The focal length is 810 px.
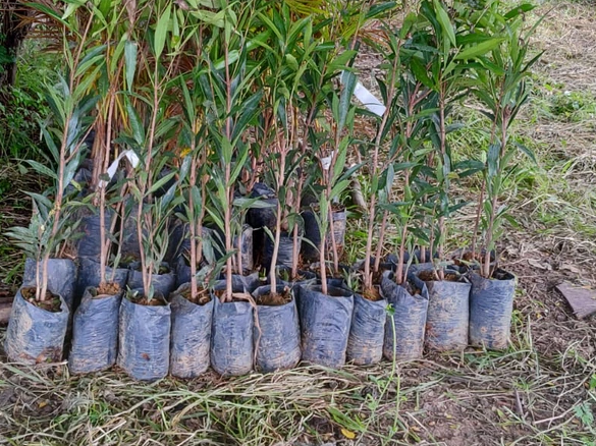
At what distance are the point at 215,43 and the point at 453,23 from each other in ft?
1.69

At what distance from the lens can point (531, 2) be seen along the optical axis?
171 cm

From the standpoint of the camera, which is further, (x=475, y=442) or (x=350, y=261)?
(x=350, y=261)

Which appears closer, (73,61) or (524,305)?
(73,61)

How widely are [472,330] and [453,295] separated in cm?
12

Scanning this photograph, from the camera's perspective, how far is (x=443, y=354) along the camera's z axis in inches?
74.0

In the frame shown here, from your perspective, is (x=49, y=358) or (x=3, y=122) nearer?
(x=49, y=358)

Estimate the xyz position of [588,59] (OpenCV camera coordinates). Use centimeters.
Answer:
(181, -103, 509)

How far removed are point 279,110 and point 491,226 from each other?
0.55m

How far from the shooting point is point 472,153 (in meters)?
3.31

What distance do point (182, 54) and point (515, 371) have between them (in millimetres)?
1050

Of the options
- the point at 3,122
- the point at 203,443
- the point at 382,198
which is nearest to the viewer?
the point at 203,443

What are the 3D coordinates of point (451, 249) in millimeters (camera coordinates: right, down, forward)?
(449, 78, 2386)

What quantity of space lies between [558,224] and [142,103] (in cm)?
146

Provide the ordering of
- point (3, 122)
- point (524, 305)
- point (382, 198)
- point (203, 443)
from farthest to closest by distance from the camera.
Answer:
point (3, 122), point (524, 305), point (382, 198), point (203, 443)

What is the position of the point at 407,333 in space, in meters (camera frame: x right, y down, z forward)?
(0.24, 0.24, 1.80)

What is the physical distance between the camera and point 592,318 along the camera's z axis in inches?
83.4

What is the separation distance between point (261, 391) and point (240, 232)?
1.14 ft

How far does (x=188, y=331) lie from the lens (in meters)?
1.65

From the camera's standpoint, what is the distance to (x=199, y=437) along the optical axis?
5.02ft

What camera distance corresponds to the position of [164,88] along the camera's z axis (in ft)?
5.46

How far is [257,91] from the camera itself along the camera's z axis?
5.73 ft

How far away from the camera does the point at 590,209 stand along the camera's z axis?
285cm
